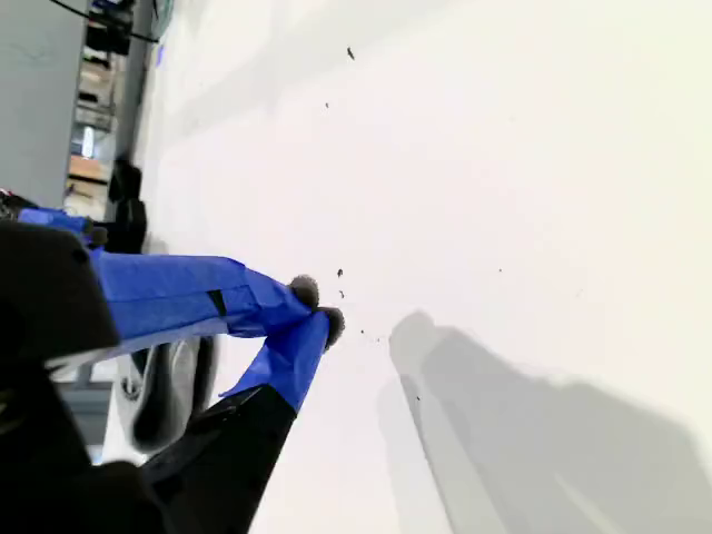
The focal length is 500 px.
### Verify: the surface at [349, 261] has smaller depth from the camera than the surface at [605, 425].
A. Yes
B. No
B

### What is the depth value of the surface at [460, 31]?
A. 0.147 meters
B. 0.076 meters
A

### Please compute the straight-line distance between the surface at [391, 284] and the surface at [460, 31].
A. 0.239 meters
B. 0.045 meters
C. 0.137 meters
D. 0.078 meters
D

### distance from the surface at [433, 425] to the surface at [443, 197]?
A. 0.130 meters
B. 0.064 meters
C. 0.031 meters
B

### which of the surface at [391, 284] and the surface at [530, 431] does the camera see from farther away
A. the surface at [530, 431]
B. the surface at [391, 284]
B

